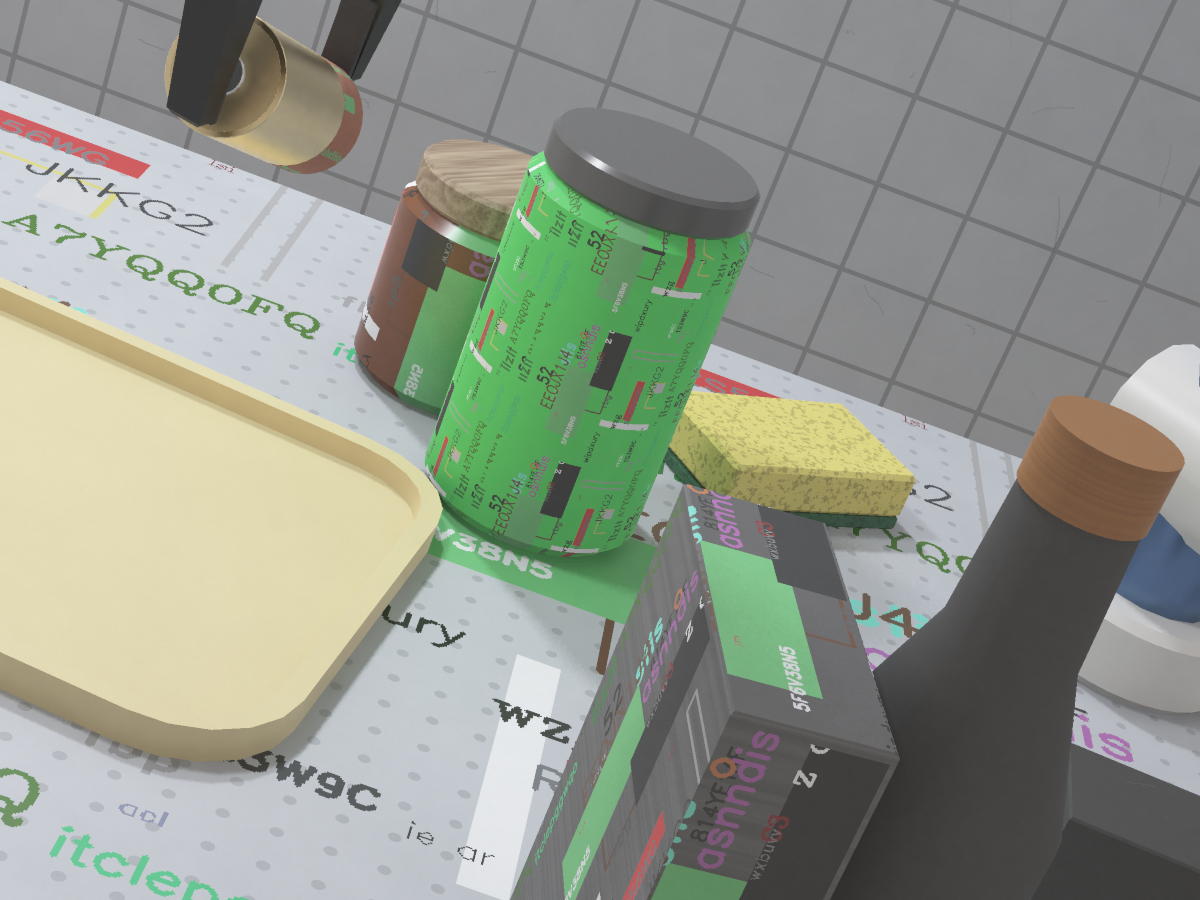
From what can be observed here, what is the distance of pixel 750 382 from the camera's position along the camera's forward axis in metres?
1.027

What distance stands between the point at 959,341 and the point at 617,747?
2.465 feet

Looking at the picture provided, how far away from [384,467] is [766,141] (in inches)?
17.28

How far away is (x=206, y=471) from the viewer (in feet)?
2.528

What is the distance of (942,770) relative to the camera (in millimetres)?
458

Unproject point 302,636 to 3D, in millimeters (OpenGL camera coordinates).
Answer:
(-97, -61, -699)

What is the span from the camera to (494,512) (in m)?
0.797

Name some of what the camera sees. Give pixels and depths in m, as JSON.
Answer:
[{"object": "bottle", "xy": [1009, 668], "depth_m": 0.454}, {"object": "sponge", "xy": [789, 458], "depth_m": 0.896}]

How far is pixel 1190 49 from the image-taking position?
1130mm

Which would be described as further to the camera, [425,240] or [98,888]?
[425,240]

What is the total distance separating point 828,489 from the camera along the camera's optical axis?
0.903 m

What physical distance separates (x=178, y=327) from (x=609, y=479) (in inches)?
7.83

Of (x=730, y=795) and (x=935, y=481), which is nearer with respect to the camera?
(x=730, y=795)

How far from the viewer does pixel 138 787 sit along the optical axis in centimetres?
60.9

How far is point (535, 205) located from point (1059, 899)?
29.7cm

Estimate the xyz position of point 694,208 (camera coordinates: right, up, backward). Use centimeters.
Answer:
(3.3, 8.4, -74.7)

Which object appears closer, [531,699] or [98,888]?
[98,888]

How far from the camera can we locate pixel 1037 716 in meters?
0.458
